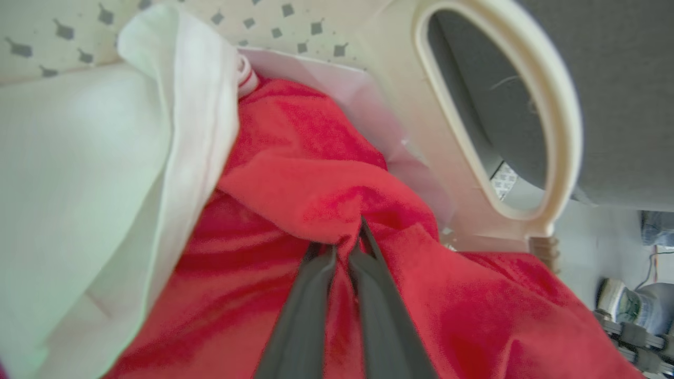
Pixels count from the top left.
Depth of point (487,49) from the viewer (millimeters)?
About 181 millimeters.
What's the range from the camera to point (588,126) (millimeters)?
Depth: 170 millimeters.
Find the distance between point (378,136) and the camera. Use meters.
The depth is 0.117 meters.
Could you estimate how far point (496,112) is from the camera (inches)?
It's about 8.4 inches away.
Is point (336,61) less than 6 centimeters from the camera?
no
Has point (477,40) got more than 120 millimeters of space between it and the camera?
yes
